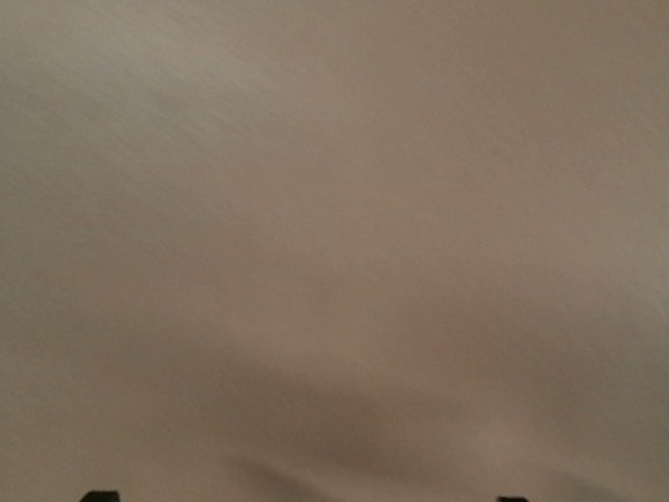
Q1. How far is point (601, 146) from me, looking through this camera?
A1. 17.5cm

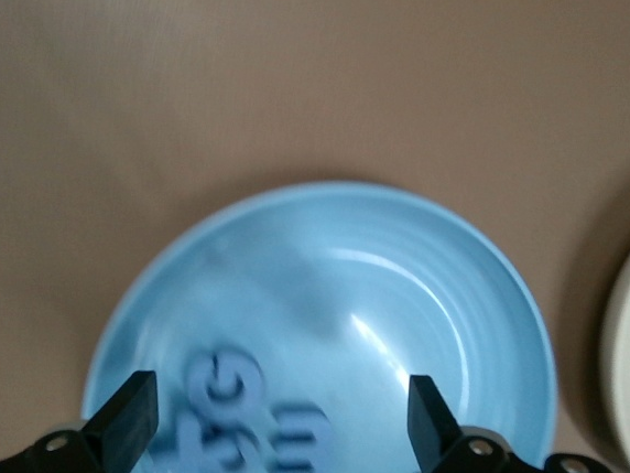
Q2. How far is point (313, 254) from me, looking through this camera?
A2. 18.7cm

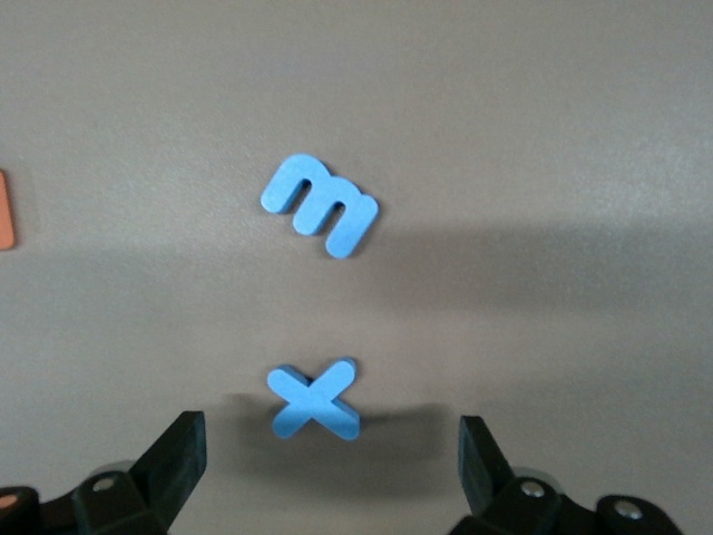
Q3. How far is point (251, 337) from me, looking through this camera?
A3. 16.2cm

